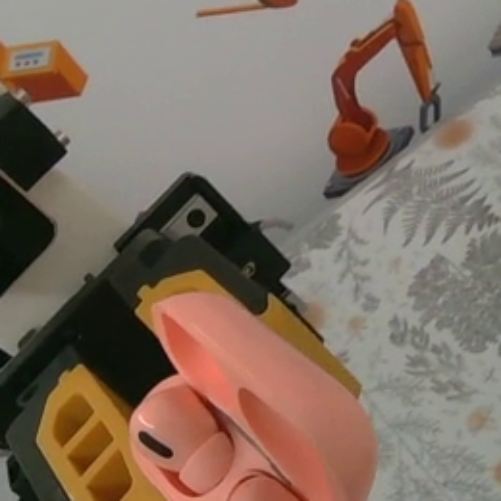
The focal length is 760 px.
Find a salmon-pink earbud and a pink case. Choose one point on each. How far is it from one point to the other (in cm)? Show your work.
Salmon-pink earbud: pixel (174, 428), depth ≈ 14.8 cm
Pink case: pixel (297, 428), depth ≈ 12.3 cm
Difference across the image ≈ 2.5 cm
Depth difference = 14.8 - 12.3 = 2.5 cm
Total distance = sqrt(difference across the image^2 + depth difference^2) = sqrt(2.5^2 + 2.5^2) = 3.5 cm
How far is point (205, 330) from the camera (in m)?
0.14
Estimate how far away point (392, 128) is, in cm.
85.5
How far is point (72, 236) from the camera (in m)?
0.22
